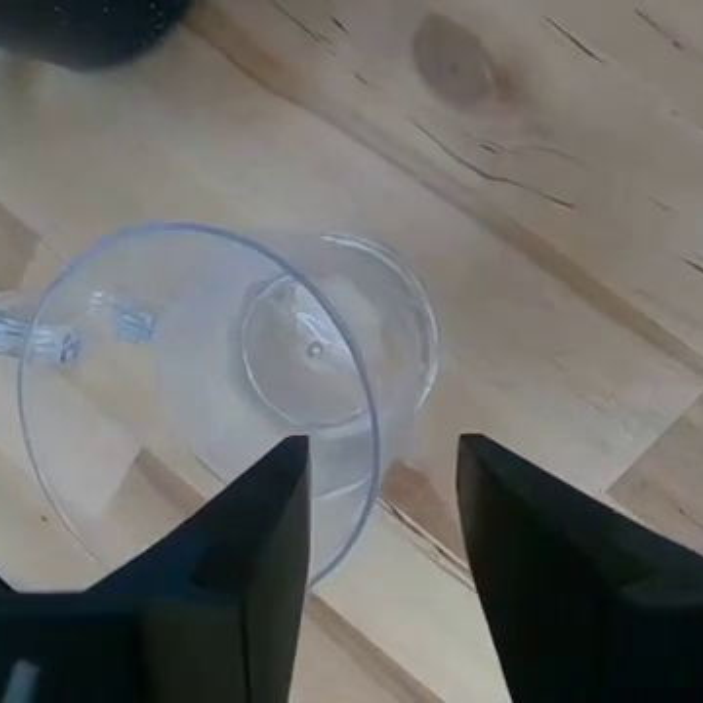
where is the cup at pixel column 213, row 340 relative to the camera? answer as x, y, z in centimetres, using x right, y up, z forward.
(-3.8, 0.4, 20.3)

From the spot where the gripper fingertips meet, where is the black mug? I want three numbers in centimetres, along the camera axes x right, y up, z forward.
(-7.9, 10.4, 5.8)

